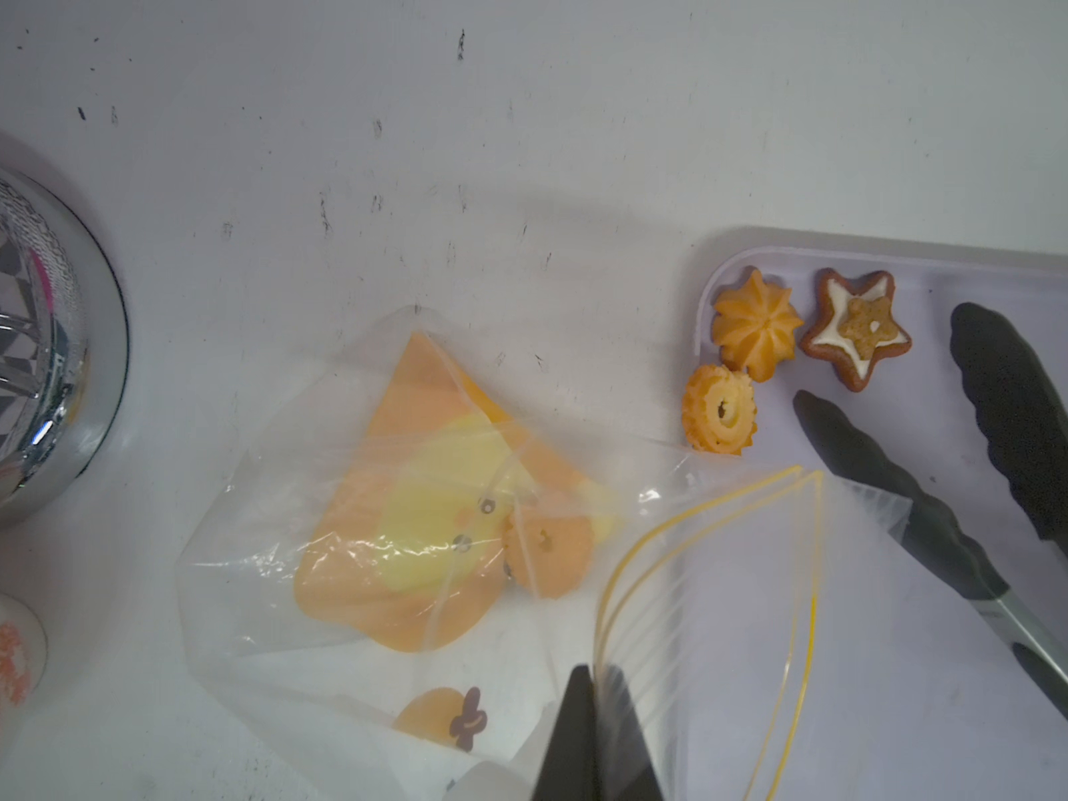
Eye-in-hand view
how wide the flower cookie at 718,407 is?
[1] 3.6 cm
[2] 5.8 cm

[1]

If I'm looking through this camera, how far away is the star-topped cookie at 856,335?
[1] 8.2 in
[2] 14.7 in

[1]

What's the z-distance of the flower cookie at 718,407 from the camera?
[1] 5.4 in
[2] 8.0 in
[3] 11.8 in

[2]

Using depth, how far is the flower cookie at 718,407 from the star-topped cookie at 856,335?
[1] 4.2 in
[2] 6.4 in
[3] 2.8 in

[3]

